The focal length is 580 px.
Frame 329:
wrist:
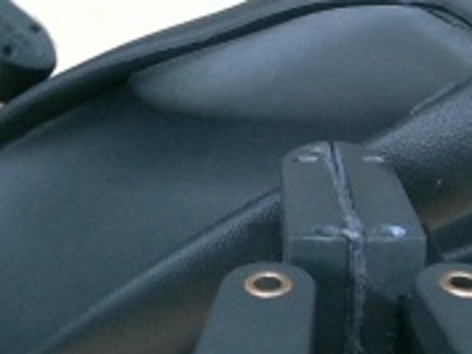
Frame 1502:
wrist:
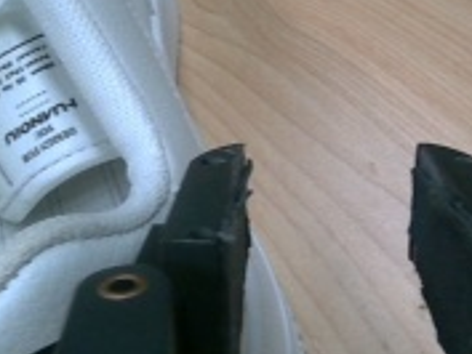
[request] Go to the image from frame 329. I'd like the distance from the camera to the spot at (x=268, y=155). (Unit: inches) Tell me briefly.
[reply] 5.6 inches.
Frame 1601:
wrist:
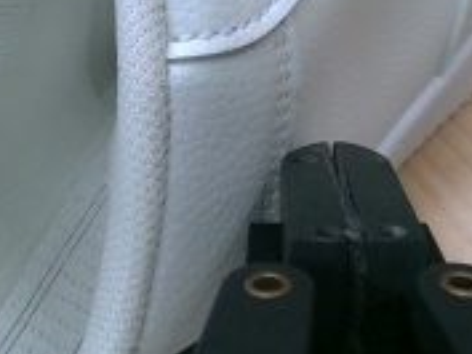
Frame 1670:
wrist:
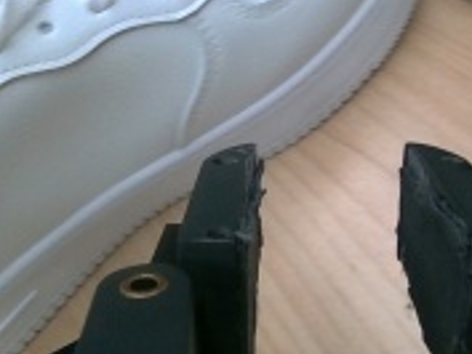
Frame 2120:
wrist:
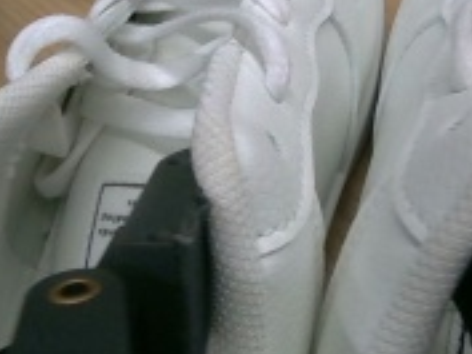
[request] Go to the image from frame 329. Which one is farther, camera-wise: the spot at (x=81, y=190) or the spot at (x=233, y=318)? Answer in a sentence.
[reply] The spot at (x=81, y=190) is further.
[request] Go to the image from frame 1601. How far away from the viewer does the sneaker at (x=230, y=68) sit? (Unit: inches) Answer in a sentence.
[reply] It's 3.7 inches away.
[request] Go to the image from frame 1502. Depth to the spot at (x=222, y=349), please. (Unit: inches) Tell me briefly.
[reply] Approximately 2.9 inches.
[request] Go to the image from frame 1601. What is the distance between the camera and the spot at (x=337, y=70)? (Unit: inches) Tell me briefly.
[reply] Roughly 4.7 inches.
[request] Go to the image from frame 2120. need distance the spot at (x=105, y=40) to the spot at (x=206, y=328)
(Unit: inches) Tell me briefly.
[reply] 2.9 inches
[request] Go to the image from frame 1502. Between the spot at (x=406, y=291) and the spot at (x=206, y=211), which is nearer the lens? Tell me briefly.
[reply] The spot at (x=206, y=211), it seems.
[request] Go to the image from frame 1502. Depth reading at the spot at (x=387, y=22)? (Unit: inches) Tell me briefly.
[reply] Approximately 8.2 inches.
